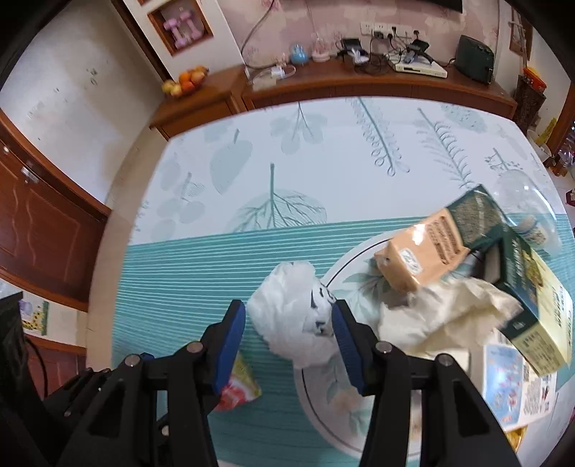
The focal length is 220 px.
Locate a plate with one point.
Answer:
(322, 405)

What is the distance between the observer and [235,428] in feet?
0.460

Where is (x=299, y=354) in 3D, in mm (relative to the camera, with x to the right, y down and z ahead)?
(7, 65, 124)

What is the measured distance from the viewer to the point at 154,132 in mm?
1812

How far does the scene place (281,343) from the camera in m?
0.125

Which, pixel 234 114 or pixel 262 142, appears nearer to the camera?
pixel 262 142

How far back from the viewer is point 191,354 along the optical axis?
0.072 metres

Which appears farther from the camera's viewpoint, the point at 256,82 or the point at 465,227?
the point at 256,82

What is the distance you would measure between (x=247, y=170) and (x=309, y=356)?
207 mm

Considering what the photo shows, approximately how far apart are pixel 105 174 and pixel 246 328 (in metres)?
2.173

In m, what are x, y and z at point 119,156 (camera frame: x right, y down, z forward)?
(-1.648, -0.892, 1.540)

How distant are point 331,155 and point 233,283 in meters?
0.169

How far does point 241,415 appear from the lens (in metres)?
0.145

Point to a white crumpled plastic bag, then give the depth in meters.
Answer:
[290, 305], 0.126 meters

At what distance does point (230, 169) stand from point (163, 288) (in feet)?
0.528

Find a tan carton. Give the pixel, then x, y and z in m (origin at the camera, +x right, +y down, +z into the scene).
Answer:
(420, 251), at (0.082, 0.002, 0.118)

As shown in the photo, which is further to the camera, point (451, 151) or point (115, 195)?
point (115, 195)

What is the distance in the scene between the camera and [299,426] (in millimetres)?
132

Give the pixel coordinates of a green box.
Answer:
(532,305)

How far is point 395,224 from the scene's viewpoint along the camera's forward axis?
179mm

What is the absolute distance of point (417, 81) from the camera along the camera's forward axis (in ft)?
2.389
